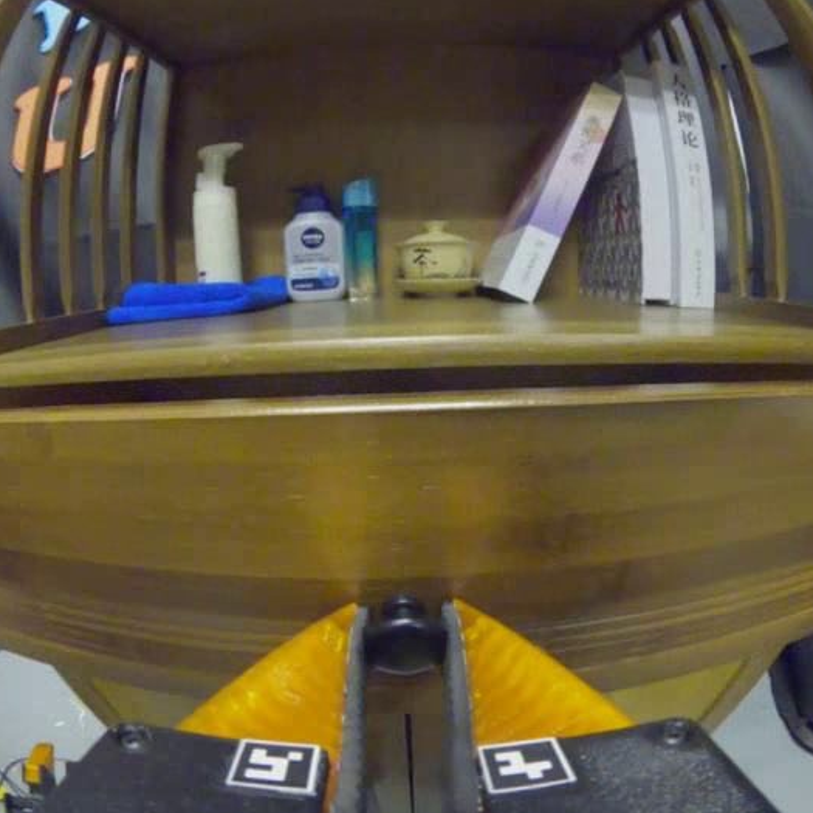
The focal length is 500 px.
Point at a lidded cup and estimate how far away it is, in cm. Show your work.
Position in the image: (435, 254)
Opposite edges: (398, 260), (475, 257)
Span in pixels = √((475 - 398)² + (260 - 257)²) = 77 px
Physical span ≈ 7.5 cm
Depth = focal length · physical span / span in pixels = 500 · 7.5 / 77 = 48.7 cm
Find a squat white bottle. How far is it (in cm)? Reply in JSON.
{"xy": [316, 246], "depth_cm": 48.4}
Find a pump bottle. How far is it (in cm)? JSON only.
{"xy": [216, 216], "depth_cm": 43.6}
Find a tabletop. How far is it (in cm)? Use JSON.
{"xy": [409, 339], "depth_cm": 19.3}
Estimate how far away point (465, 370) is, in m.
0.19
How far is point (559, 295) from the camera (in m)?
0.53
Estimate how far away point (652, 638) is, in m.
0.17
